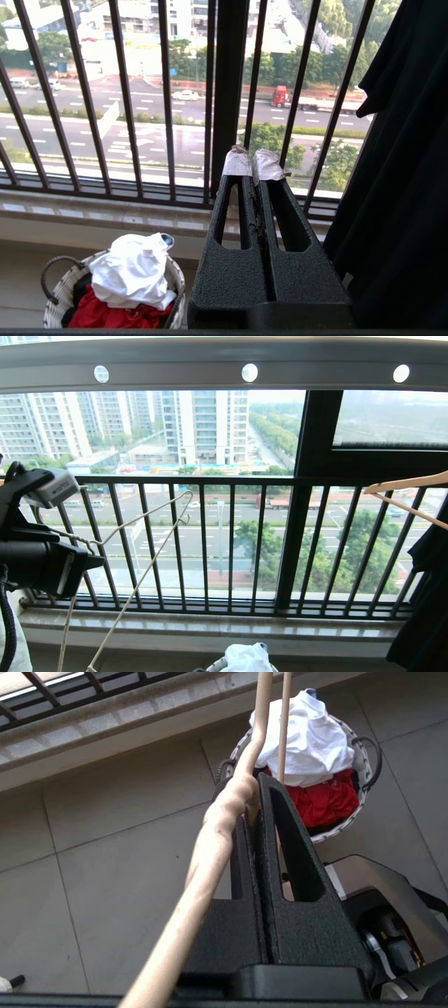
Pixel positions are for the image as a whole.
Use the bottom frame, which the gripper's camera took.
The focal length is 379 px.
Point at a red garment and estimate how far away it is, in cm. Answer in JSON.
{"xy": [328, 799], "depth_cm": 98.8}
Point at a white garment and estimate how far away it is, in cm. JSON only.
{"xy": [307, 739], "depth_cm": 92.9}
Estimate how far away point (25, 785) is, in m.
1.396
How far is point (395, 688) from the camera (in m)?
1.414
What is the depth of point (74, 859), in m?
1.372
